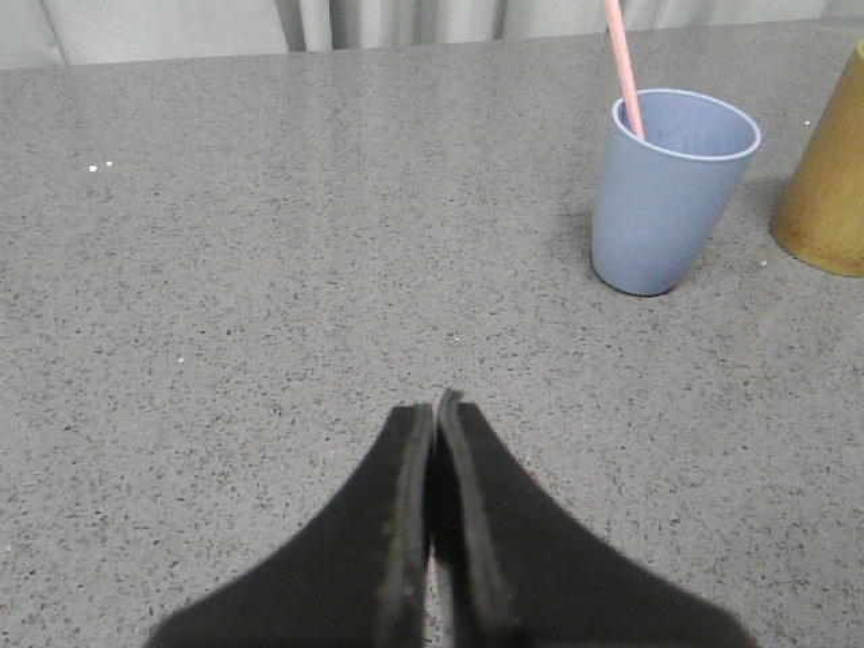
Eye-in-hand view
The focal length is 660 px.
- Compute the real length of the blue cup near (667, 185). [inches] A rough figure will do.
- 5 in
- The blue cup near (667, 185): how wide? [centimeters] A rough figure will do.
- 7 cm
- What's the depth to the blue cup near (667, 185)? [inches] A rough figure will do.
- 14 in
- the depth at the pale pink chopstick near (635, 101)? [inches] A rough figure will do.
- 15 in
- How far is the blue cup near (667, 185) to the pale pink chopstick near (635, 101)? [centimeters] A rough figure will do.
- 6 cm
